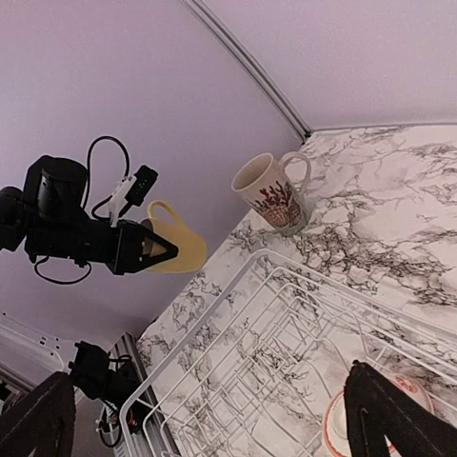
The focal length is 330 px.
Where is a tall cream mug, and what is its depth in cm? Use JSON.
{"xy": [262, 183], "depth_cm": 52.6}
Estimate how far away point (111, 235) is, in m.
0.412
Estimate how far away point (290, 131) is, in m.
0.880
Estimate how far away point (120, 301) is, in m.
0.777
